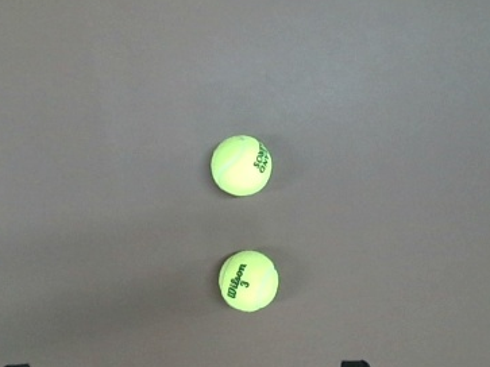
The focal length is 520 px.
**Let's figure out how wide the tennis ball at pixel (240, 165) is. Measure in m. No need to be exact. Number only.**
0.07

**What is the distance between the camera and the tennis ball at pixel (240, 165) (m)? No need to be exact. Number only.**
0.56

